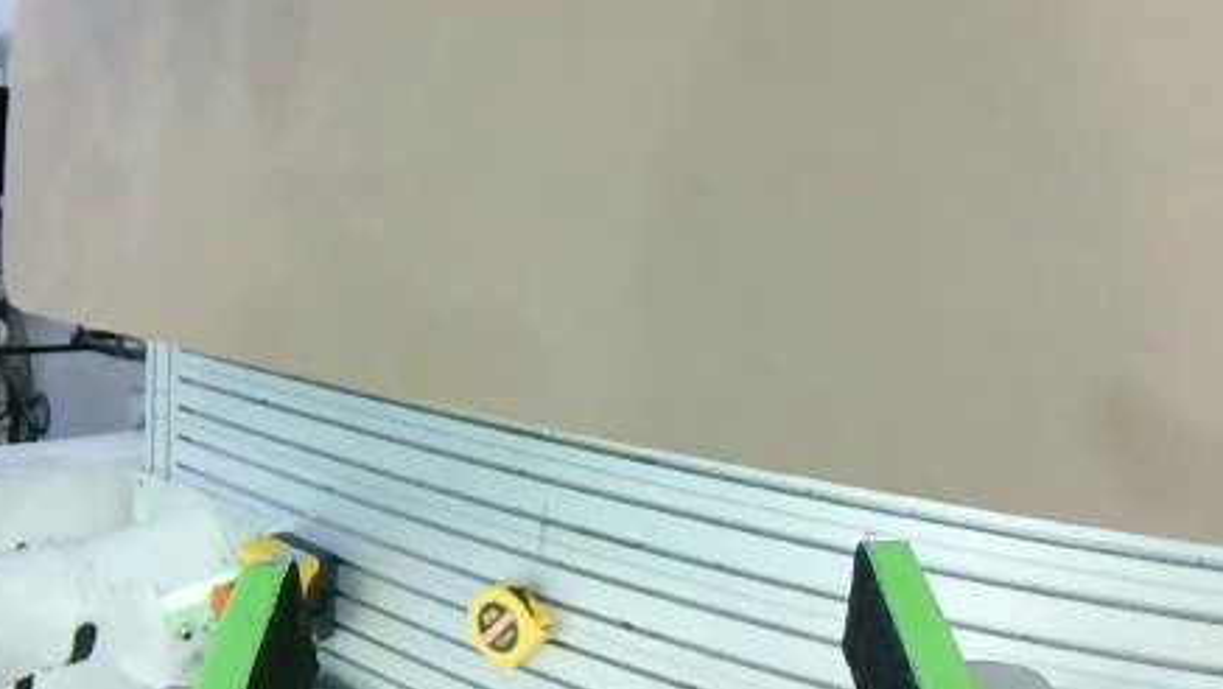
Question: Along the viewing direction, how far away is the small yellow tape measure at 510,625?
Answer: Approximately 711 mm

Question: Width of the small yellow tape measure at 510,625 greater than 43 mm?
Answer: Yes

